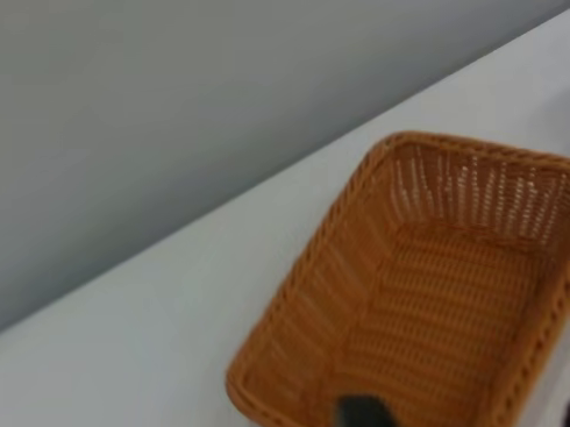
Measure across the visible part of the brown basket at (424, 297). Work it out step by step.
Actual size ≈ 19.2 cm
Edges: (312, 238), (541, 369)
Size in the image = √((541 − 312)² + (369 − 238)²) = 264 px
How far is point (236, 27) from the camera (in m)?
0.647
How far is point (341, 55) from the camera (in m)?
0.725
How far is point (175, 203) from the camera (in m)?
0.775
